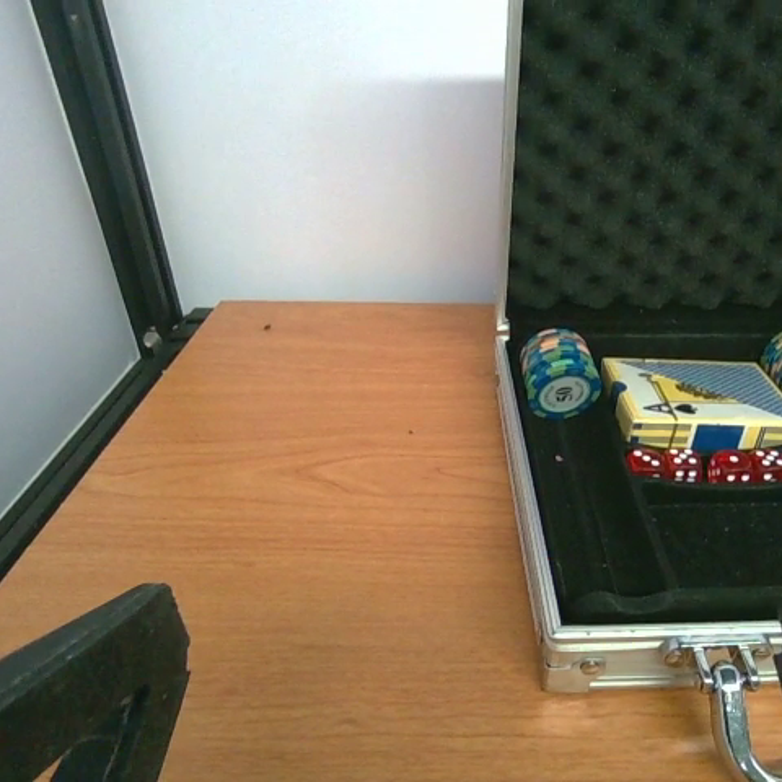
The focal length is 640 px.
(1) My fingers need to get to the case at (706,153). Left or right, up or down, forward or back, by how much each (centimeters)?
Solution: right by 11.6, up by 4.7 and forward by 27.7
